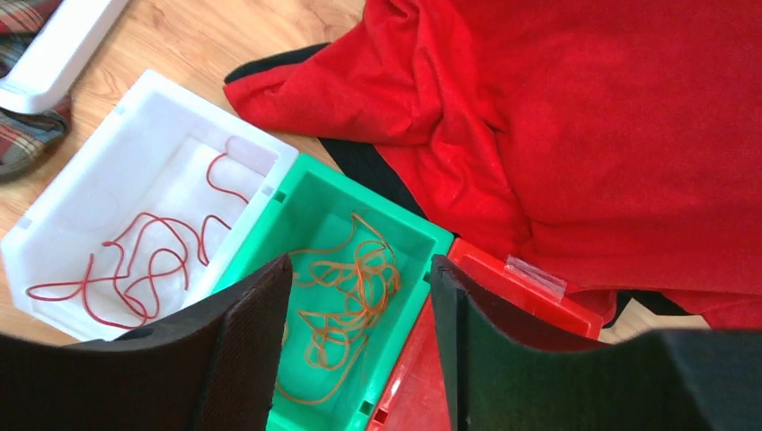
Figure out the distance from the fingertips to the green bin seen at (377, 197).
0.118 m
